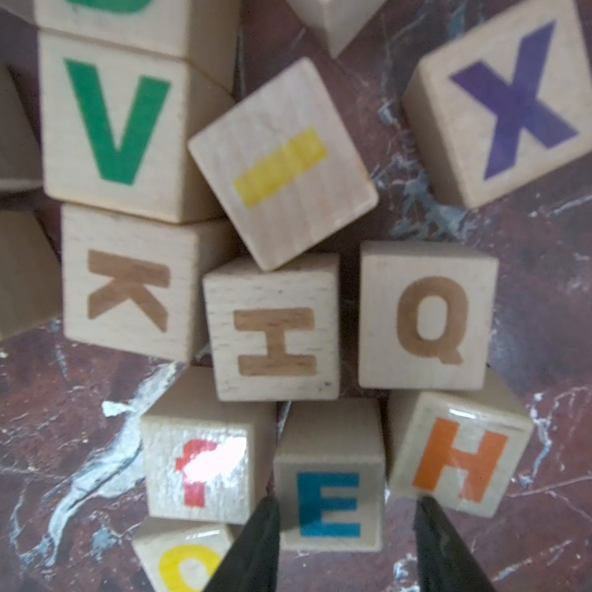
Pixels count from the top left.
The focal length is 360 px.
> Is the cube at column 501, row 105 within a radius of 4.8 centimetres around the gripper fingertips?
nope
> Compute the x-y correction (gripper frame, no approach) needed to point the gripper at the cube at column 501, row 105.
right: 3.0 centimetres and up: 9.0 centimetres
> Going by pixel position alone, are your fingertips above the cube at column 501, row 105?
nope
